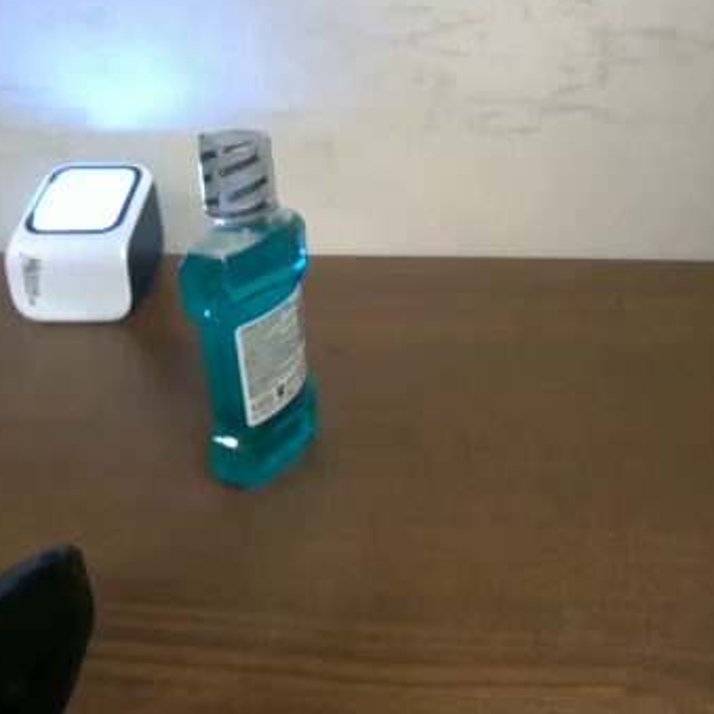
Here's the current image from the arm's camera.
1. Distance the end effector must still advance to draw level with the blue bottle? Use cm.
21.3 centimeters
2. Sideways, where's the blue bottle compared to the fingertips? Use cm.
left 7.8 centimeters
